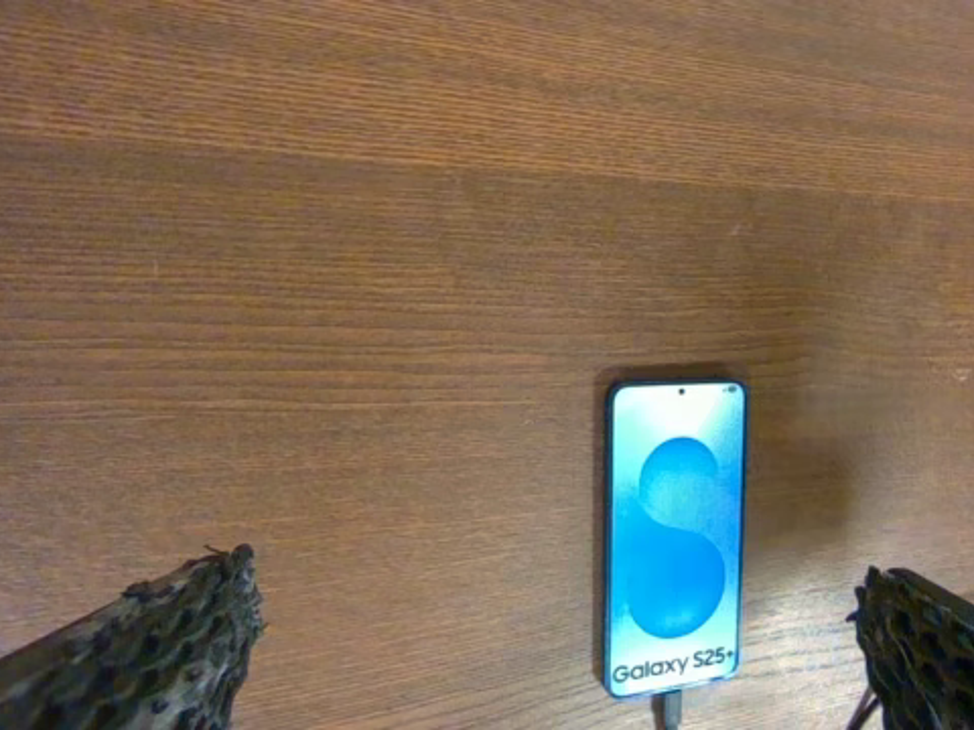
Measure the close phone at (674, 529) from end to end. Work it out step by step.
Actual size ≈ 15.7 cm
Endpoints: (672, 689), (676, 383)
Size in the image = √((676 − 672)² + (689 − 383)²) = 306 px
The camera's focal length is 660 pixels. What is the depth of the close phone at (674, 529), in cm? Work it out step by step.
Depth = focal length × actual size / size in the image = 660 × 15.7 / 306 = 33.9 cm
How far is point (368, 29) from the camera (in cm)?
27.0
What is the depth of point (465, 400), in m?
0.295
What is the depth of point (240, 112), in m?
0.256
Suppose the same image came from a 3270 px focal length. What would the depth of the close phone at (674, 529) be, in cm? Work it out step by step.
Depth = focal length × actual size / size in the image = 3270 × 15.7 / 306 = 167.8 cm
